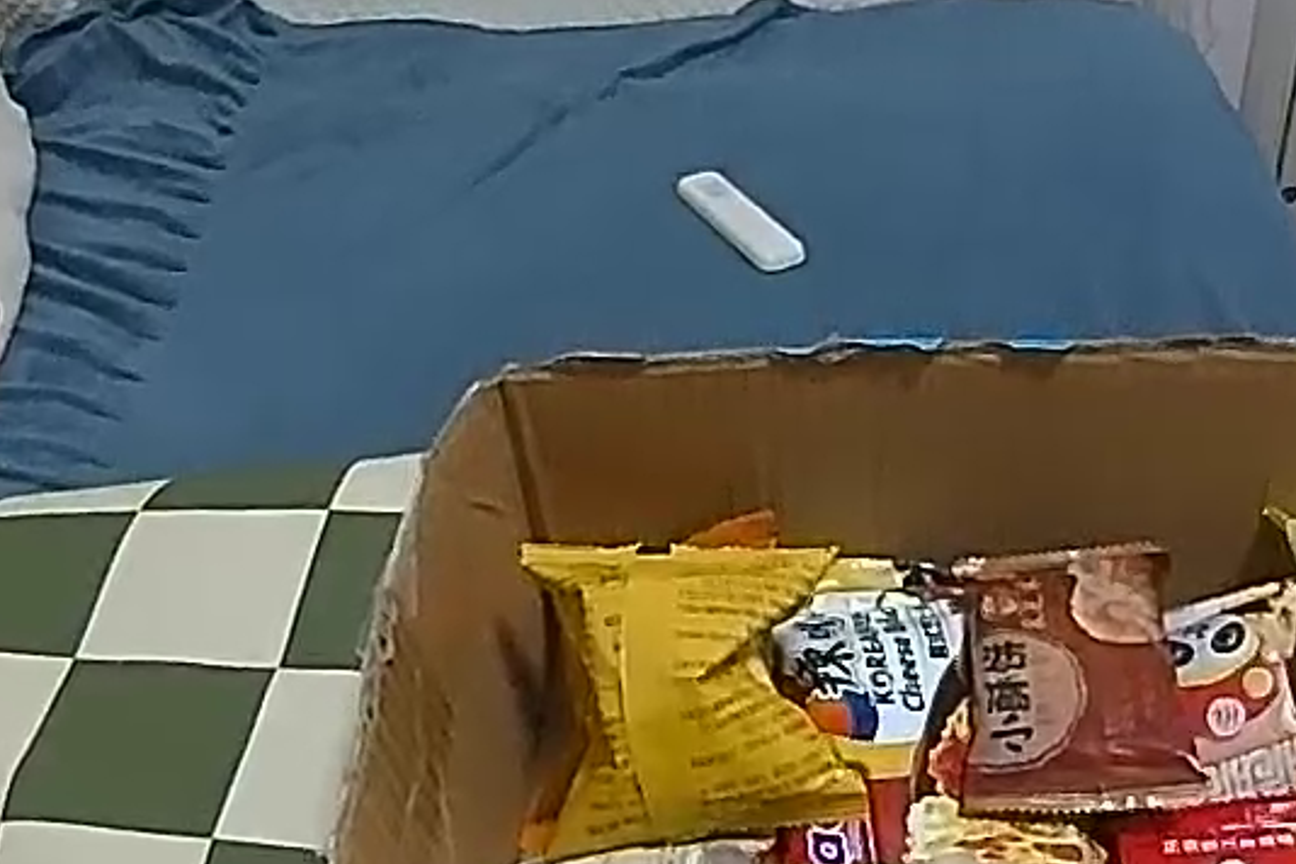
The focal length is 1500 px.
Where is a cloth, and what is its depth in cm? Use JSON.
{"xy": [302, 234], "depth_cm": 134.0}
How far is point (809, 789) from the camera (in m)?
0.389
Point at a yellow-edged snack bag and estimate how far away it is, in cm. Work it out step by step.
Position in the image: (695, 748)
Edges: (688, 548), (696, 841)
Apparent size = sqrt((696 - 688)^2 + (841 - 548)^2) = 293 px
Real size ≈ 7.8 cm
Depth = focal length * real size / apparent size = 1500 * 7.8 / 293 = 39.9 cm
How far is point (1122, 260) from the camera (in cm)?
124.3
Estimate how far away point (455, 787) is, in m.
0.404
